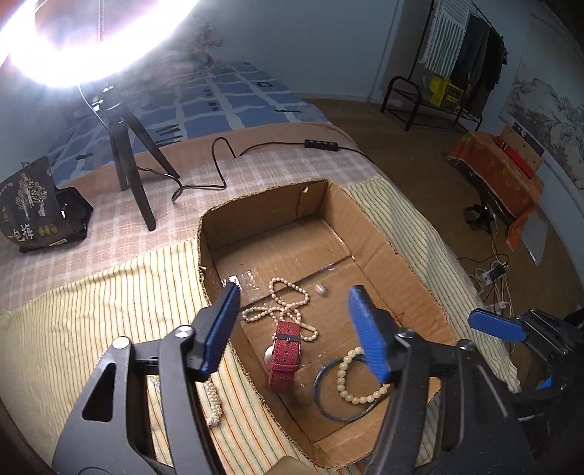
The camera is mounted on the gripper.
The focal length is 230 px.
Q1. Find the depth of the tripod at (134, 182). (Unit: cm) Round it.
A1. 24 centimetres.

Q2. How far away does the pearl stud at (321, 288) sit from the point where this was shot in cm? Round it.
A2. 24 centimetres.

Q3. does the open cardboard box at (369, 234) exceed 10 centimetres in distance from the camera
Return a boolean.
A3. True

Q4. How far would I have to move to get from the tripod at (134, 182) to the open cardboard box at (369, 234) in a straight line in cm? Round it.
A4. 30 centimetres.

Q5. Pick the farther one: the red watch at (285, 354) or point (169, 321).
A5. Point (169, 321).

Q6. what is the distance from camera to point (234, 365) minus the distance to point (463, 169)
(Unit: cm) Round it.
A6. -99 centimetres.

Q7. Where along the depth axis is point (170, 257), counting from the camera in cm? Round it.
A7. 24 centimetres.

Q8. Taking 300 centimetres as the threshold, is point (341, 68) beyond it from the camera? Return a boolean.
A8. False

